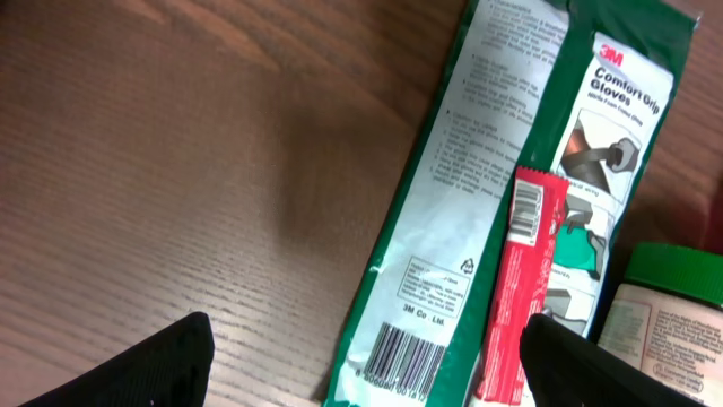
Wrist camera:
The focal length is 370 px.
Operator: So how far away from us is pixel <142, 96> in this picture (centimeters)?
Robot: 18.5 cm
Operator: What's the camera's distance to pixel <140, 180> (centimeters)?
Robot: 18.5 cm
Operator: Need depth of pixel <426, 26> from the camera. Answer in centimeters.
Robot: 20.4 cm
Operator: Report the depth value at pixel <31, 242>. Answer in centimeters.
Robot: 17.9 cm
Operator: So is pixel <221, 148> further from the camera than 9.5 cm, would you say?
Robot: yes
